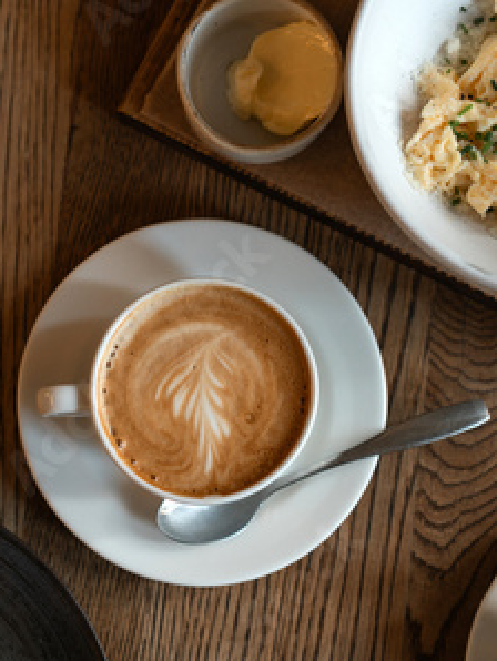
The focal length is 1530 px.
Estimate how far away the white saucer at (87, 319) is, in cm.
65.0
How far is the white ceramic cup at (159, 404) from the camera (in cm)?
62.7
